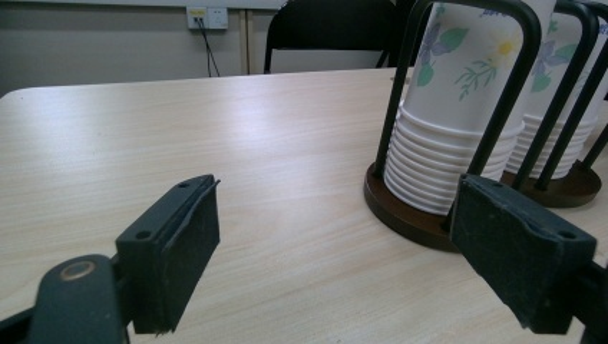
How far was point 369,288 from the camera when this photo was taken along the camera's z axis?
0.522 ft

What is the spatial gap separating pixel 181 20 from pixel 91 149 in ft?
4.092

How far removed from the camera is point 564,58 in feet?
0.662

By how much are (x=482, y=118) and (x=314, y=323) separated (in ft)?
0.437

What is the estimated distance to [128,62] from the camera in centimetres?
129.2

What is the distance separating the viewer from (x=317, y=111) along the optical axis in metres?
0.377

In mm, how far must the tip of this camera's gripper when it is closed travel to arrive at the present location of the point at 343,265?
74

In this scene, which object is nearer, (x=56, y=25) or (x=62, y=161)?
(x=62, y=161)

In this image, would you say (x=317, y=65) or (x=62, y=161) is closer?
(x=62, y=161)

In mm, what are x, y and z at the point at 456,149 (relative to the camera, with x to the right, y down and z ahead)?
(83, -12, 170)

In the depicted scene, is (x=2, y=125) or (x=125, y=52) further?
(x=125, y=52)

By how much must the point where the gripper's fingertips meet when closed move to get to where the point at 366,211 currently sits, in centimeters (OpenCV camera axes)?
(3.3, 1.9, 10.1)

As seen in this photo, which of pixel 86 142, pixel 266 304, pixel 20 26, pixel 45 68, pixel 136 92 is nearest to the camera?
pixel 266 304

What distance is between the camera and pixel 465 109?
0.533 feet

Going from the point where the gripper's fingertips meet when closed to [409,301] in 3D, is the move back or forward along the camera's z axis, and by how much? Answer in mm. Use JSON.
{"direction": "forward", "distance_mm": 40}

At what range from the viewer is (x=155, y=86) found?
0.423 m

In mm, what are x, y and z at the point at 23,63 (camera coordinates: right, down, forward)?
(-1051, -407, 1158)

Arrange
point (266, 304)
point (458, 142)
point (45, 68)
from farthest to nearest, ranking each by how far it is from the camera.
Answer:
point (45, 68)
point (458, 142)
point (266, 304)

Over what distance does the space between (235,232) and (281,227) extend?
2.8 cm

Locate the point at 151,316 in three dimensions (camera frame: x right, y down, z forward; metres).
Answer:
(-0.032, 0.030, 0.065)

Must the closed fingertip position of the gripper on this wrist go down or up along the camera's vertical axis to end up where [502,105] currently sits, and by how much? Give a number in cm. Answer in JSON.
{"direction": "up", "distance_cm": 3.7}

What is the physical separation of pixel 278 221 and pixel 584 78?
22.0cm

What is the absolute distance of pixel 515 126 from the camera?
171 mm

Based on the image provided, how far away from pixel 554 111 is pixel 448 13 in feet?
0.284

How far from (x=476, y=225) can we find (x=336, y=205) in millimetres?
135

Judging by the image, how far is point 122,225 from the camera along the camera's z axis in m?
0.189

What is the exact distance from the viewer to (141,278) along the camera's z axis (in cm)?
6.3
